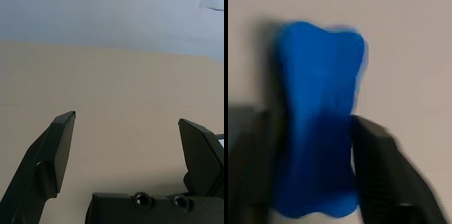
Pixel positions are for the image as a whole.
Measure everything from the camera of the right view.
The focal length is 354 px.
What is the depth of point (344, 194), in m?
0.13
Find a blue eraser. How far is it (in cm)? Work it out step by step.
Position in the image: (318, 115)
Endpoints: (308, 214), (318, 27)
Apparent size = √((318 − 308)² + (214 − 27)²) = 187 px
True size ≈ 7.2 cm
Distance = focal length × true size ÷ apparent size = 354 × 7.2 ÷ 187 = 13.6 cm
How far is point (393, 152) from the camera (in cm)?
10.4
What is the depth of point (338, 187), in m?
0.13
